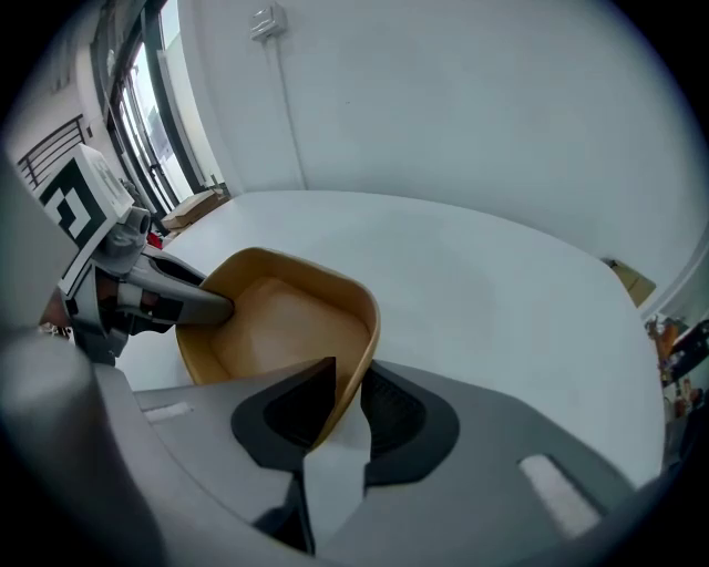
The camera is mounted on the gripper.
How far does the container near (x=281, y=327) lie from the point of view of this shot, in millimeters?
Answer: 143
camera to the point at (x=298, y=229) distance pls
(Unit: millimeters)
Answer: 289
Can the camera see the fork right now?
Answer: no
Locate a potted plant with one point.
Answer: no potted plant in view
